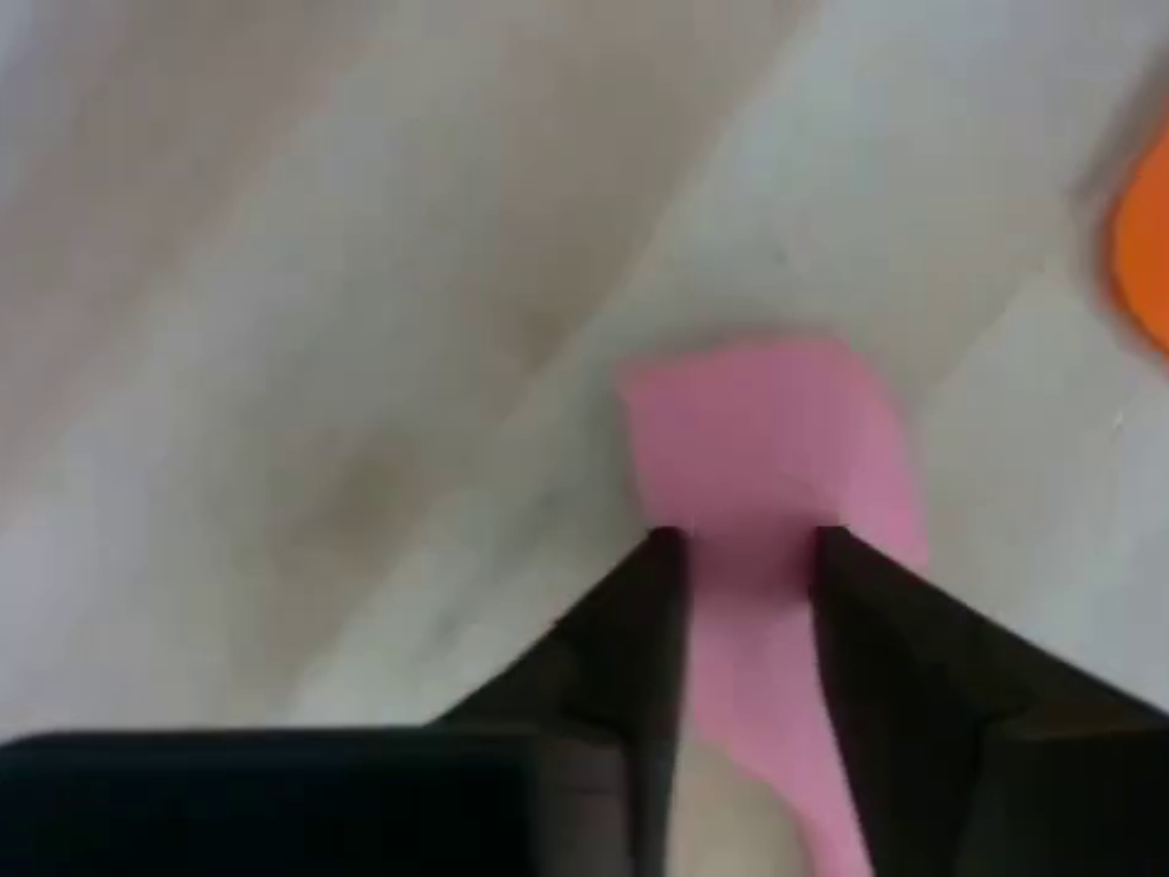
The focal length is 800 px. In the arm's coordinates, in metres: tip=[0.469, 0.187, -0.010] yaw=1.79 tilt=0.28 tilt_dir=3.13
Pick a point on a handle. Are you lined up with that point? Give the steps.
Handle: pixel (753, 585)
Going straight down, the gripper lands at: (767, 568)
Gap right in the picture ≈ -0.004 m
Gap up in the picture ≈ 0.001 m
Picture right, in the arm's axes = (cos(yaw), sin(yaw)) = (cos(1.79), sin(1.79)) = (-0.217, 0.976)
Picture up, in the arm's axes = (-sin(yaw), cos(yaw)) = (-0.976, -0.217)
Move = gap right × picture right + gap up × picture up = -0.004 × (-0.217, 0.976) + 0.001 × (-0.976, -0.217) = (0.000, -0.004) m
New position = tip + move = (0.469, 0.187) + (0.000, -0.004) = (0.469, 0.183) m
Length of the move = √(0.000² + (-0.004)²) = 0.004 m
Lined up (within 0.02 m)? 0.004 < 0.02, so yes
